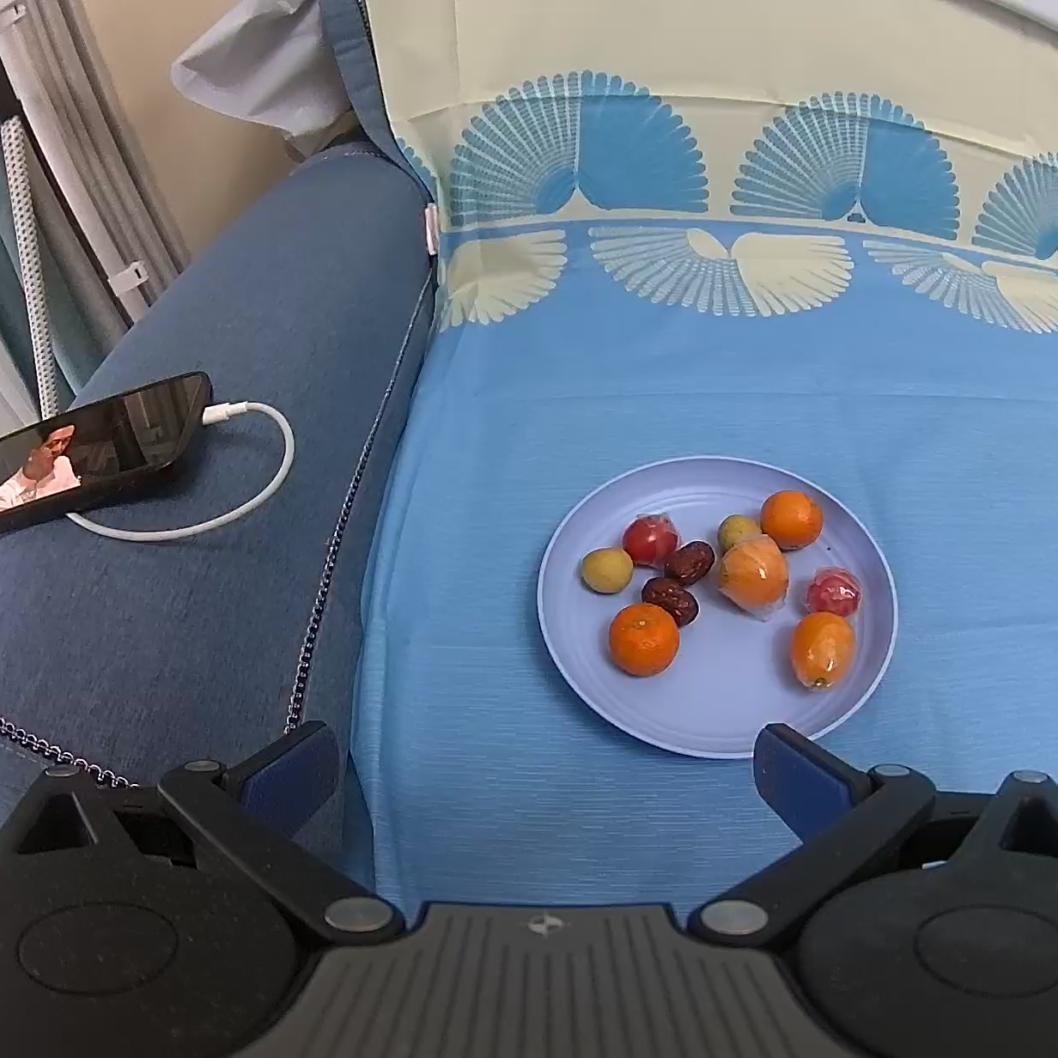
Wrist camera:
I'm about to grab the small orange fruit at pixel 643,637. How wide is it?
Roughly 37 millimeters.
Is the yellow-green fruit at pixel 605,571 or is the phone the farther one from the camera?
The yellow-green fruit is the farther one.
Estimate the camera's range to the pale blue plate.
I'd say 324 millimeters.
